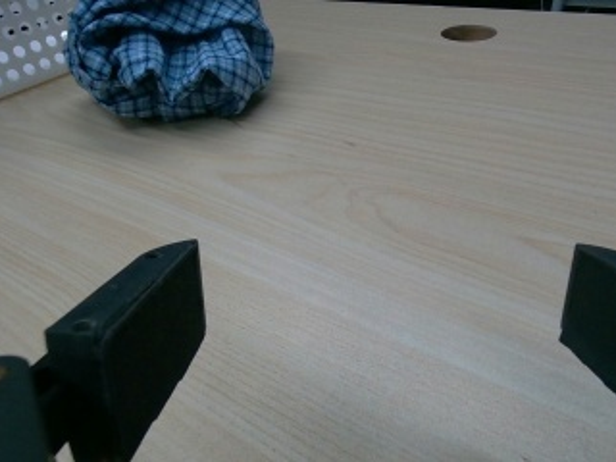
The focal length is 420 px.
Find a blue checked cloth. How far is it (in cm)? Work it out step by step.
Location: (170, 58)
Opposite edges: (68, 60), (272, 60)
Size in pixels = 272 - 68 = 204 px
Physical size ~ 13.1 cm
Depth = focal length * physical size / size in pixels = 420 * 13.1 / 204 = 27.0 cm
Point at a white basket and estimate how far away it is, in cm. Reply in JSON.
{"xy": [0, 37], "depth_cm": 33.8}
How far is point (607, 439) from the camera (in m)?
0.114
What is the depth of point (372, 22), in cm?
42.7
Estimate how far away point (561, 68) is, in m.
0.301
